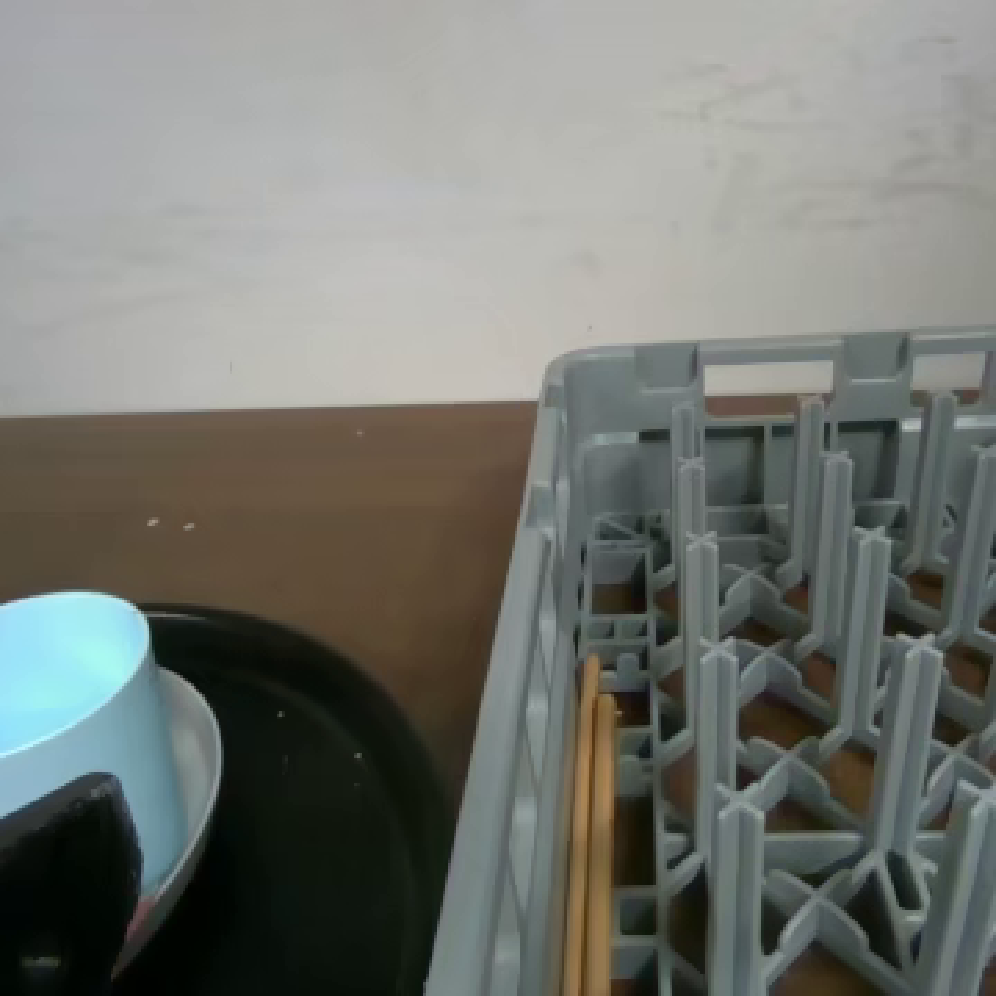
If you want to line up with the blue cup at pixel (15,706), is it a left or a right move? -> Left.
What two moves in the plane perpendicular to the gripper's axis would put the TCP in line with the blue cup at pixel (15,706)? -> Left by 0.174 metres, down by 0.108 metres.
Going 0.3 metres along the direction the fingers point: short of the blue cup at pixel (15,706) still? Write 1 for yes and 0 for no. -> 0
